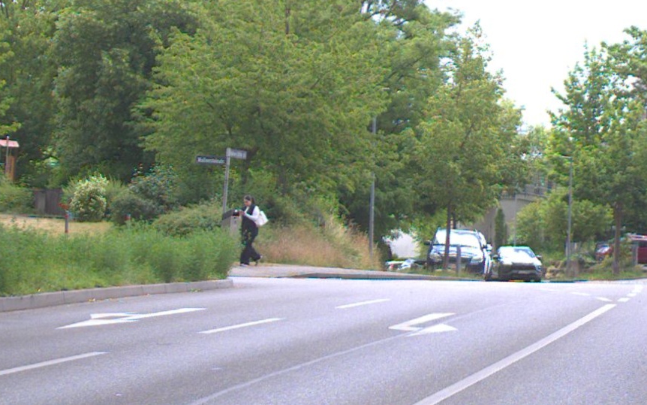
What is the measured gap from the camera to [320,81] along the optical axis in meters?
66.8

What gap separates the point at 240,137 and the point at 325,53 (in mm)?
3639

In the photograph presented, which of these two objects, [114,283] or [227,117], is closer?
[114,283]

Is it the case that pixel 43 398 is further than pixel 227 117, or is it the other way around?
pixel 227 117

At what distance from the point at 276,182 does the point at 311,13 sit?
6.98m

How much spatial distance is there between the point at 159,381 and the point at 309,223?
51805mm

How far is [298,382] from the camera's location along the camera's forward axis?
16897 mm

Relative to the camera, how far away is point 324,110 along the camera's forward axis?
6618cm

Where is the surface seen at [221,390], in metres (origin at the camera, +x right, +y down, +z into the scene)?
(-0.64, 1.17, 16.21)

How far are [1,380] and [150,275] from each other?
14555mm

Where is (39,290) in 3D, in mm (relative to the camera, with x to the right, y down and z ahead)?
(-2957, 905, 26812)

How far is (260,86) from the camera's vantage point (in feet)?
216

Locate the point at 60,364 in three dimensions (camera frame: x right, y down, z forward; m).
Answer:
(-1.86, 1.13, 18.23)

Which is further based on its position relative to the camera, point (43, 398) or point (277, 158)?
point (277, 158)

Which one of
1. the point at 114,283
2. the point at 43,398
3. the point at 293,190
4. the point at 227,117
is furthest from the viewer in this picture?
the point at 293,190

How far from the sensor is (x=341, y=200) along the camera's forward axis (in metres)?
77.8

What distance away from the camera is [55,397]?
50.9ft

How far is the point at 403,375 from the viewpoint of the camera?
698 inches

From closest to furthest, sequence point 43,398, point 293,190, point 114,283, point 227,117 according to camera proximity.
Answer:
point 43,398
point 114,283
point 227,117
point 293,190

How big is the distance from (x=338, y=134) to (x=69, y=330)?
4461 cm

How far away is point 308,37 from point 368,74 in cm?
972

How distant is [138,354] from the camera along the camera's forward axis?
1939 centimetres

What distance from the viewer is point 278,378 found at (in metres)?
17.1
